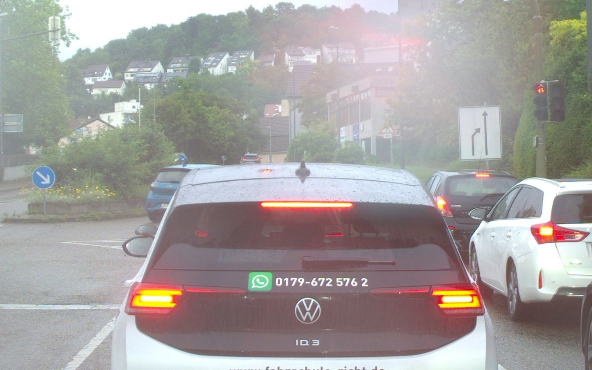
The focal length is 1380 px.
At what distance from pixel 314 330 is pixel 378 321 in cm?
30

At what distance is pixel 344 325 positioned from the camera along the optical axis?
19.0ft

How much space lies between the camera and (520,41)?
4623 cm

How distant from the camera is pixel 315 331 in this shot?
574 centimetres

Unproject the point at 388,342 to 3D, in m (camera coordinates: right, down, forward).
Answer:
(0.39, 0.66, 5.83)

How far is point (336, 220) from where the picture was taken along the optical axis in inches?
226

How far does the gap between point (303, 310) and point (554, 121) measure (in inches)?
948

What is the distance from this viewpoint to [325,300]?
5731 mm

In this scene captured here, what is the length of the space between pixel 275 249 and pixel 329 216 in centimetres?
31

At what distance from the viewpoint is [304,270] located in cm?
577

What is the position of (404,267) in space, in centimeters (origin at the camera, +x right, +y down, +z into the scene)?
(46, 35, 581)

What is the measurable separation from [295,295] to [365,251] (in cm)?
34

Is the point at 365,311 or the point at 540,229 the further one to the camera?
the point at 540,229

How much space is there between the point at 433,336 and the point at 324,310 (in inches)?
18.6

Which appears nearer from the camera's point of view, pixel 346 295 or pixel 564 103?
pixel 346 295

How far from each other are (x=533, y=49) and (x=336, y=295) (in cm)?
3942

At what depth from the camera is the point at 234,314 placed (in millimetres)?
5760

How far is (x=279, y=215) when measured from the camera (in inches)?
234

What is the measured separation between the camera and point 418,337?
5850mm

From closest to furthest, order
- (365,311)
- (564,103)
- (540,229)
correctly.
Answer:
(365,311) → (540,229) → (564,103)

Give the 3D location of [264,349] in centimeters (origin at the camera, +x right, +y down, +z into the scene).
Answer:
(-13, 69, 579)

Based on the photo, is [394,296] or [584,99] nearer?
[394,296]

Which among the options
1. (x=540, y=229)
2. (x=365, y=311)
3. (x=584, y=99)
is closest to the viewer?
(x=365, y=311)
